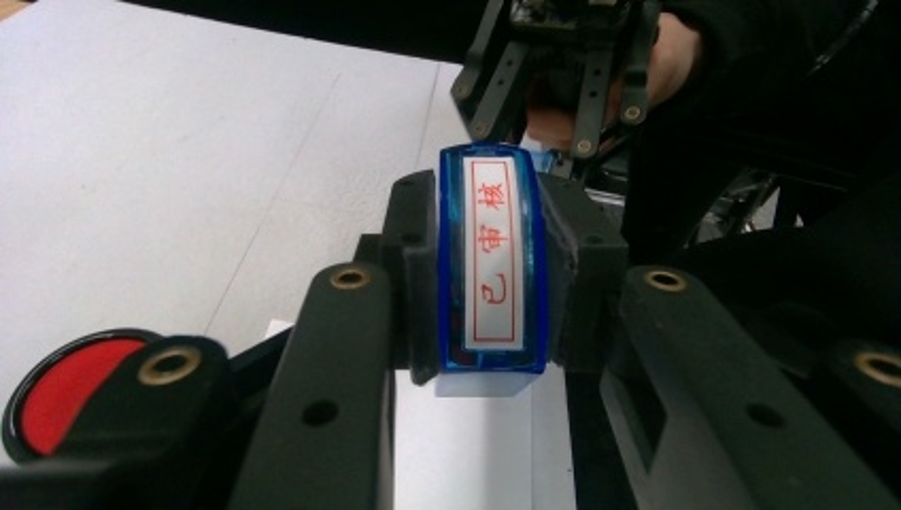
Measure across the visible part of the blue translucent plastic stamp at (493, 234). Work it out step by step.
True size: about 5.1 cm
Opposite edges: (493, 145), (493, 370)
Size in the image = 370 - 145 = 225 px
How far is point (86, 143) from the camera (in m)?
0.33
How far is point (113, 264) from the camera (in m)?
0.27
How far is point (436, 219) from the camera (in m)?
0.10
